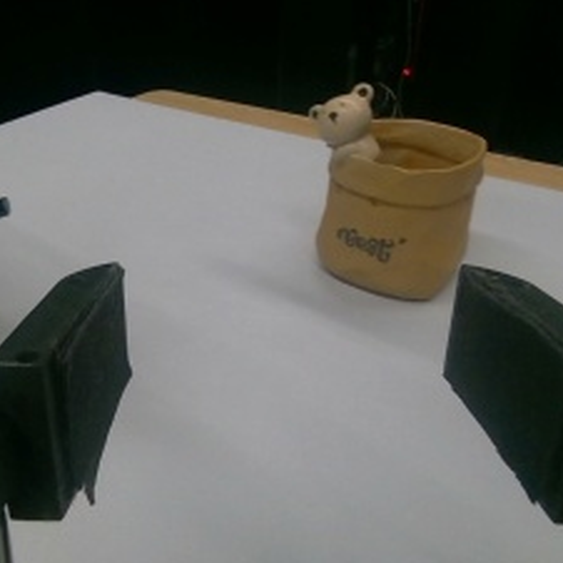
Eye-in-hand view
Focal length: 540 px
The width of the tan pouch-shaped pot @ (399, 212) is three inches.
